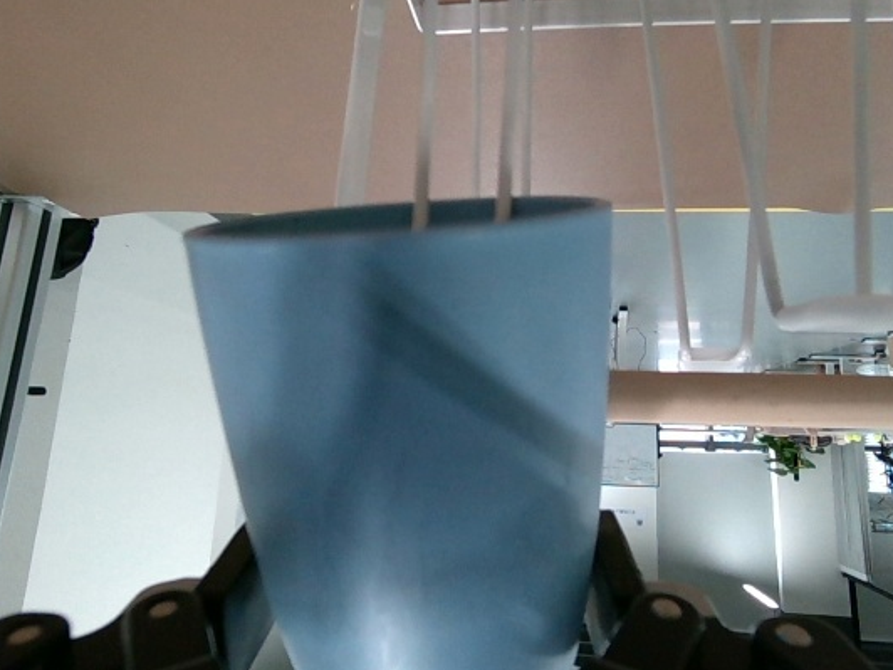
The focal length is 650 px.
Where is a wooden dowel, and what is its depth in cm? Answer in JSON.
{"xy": [808, 405], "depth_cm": 15.5}
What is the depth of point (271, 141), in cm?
40.8
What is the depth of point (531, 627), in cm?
10.6
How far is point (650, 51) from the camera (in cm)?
27.7
